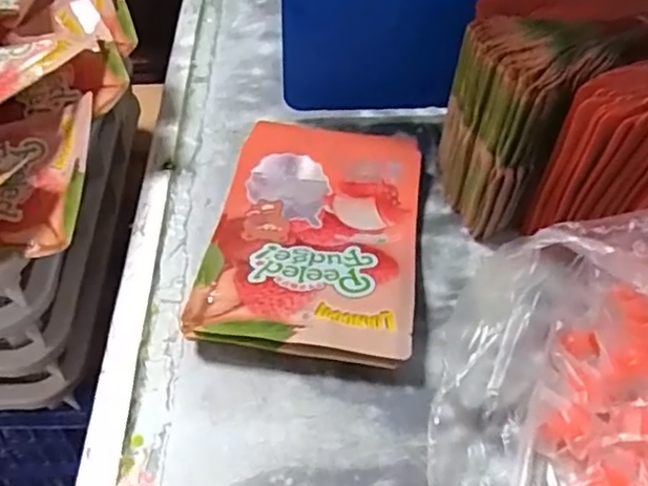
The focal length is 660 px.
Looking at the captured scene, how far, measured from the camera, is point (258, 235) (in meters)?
0.543

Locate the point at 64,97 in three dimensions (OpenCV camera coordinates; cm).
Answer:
(-23.1, -13.0, 58.6)

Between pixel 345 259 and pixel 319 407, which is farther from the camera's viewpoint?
pixel 345 259

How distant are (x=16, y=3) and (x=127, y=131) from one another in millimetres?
213

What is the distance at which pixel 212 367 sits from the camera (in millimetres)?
473

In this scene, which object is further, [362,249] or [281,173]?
[281,173]

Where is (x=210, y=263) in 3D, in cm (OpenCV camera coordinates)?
(-8.8, 1.6, 50.8)

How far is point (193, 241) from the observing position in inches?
21.72

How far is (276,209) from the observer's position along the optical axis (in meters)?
0.568

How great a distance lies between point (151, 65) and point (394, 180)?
0.695 m

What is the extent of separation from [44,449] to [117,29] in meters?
0.476

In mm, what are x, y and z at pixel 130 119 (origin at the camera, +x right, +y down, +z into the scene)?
(-249, -159, 850)

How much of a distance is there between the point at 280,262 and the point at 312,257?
0.026 metres

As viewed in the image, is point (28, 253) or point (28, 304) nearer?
point (28, 253)

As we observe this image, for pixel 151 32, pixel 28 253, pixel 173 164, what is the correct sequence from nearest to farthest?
pixel 28 253
pixel 173 164
pixel 151 32

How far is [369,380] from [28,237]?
0.272 m

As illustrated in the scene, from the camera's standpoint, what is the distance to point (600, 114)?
42.8cm

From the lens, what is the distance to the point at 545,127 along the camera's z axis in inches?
18.63

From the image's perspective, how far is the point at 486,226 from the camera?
0.546 meters

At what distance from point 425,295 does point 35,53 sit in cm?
39.4

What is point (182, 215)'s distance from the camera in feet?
1.884

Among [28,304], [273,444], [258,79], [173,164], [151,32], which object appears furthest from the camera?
[151,32]

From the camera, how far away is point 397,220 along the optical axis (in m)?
0.562
